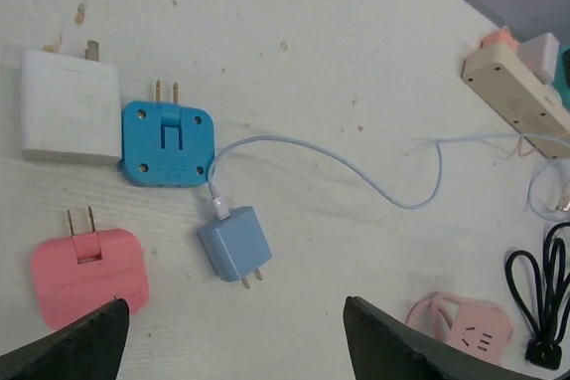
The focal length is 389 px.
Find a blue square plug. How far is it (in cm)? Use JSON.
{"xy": [165, 143], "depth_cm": 26.4}
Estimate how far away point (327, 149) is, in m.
0.36
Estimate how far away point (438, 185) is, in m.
0.45
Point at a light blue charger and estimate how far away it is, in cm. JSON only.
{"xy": [234, 240], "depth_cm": 27.7}
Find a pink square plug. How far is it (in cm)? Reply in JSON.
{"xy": [88, 277], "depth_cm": 23.7}
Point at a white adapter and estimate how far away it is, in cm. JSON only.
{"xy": [69, 105], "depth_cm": 21.8}
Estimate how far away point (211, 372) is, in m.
0.30
